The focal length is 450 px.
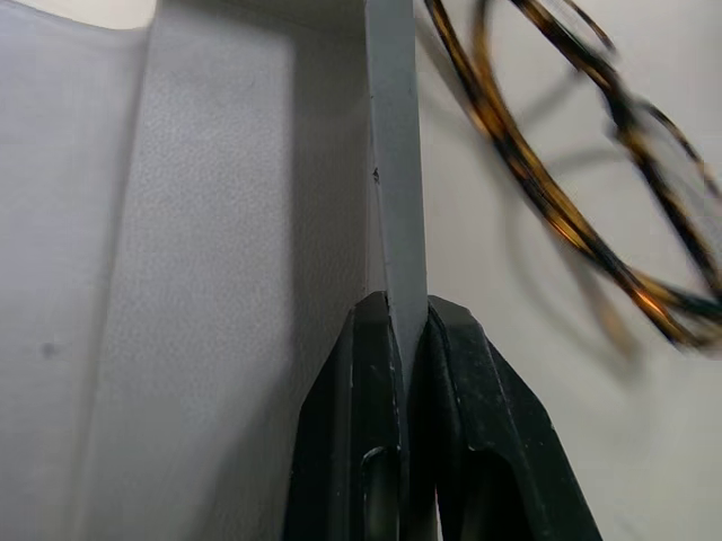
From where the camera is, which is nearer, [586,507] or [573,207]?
[586,507]

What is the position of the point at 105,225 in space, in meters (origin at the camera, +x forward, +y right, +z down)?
(0.094, -0.054, -0.010)

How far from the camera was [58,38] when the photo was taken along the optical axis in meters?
0.11

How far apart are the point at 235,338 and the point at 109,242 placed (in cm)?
3.3

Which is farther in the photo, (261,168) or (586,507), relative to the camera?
(261,168)

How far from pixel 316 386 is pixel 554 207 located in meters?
0.08

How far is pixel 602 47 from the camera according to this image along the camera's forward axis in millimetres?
124

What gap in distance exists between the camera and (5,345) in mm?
84

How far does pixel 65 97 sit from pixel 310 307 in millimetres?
77

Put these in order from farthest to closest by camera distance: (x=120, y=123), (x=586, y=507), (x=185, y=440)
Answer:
(x=120, y=123) → (x=185, y=440) → (x=586, y=507)

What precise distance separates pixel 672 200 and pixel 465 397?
9.1cm

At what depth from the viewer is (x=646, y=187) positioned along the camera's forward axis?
115mm

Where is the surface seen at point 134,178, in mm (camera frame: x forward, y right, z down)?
(98, -51, -21)

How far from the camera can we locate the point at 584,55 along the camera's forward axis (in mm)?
123

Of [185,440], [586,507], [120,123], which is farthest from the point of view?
[120,123]

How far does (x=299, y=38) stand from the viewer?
0.12 metres

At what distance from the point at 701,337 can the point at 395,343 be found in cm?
8.1

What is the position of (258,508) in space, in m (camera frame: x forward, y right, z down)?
(0.082, -0.019, 0.044)

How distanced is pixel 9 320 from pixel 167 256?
0.03 meters

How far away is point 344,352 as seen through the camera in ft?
0.23

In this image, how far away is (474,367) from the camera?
6.8 cm

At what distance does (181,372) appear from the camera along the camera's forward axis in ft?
0.28
